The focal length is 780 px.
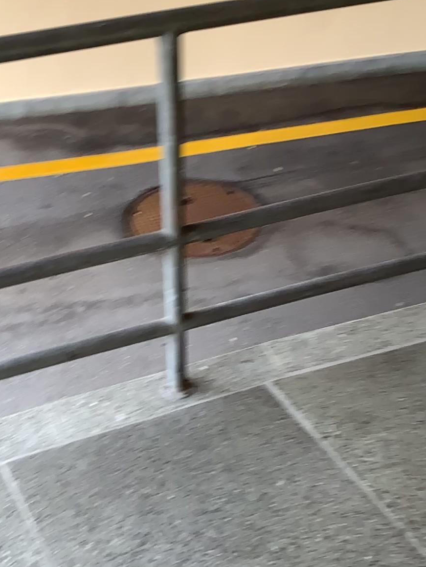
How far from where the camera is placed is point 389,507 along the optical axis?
1694 millimetres

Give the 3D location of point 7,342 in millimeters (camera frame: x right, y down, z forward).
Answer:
(-905, 259, 3361)

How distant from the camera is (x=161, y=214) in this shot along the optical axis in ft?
5.33

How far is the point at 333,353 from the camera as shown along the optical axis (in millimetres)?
2078

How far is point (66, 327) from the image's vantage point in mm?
3419

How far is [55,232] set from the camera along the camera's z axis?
4182mm

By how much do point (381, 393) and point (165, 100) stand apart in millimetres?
943

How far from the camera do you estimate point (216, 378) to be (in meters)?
2.04

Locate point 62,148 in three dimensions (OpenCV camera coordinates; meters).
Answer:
(-0.97, -0.87, 4.98)

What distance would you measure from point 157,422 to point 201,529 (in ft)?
1.07

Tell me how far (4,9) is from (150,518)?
404 centimetres

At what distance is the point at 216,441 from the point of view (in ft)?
6.06

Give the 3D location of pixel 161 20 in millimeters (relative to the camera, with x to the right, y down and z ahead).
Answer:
(-90, -455, 1366)

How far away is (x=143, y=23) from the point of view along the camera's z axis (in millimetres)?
1354

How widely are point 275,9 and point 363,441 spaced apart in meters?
0.98

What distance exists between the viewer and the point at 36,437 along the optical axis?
72.6 inches
